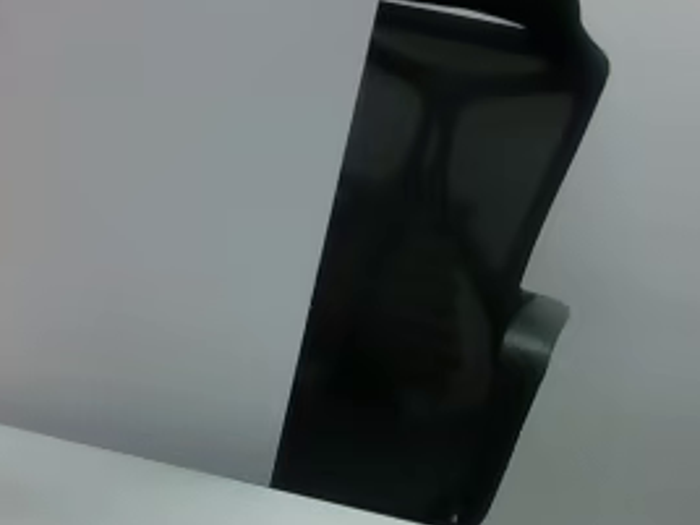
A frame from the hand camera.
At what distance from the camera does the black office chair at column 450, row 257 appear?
228 centimetres
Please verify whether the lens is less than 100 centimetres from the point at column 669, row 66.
Nope
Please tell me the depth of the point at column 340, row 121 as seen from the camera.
84 centimetres
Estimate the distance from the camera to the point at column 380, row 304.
227 centimetres
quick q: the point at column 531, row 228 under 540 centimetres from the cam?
Yep
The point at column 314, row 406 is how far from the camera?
225 centimetres
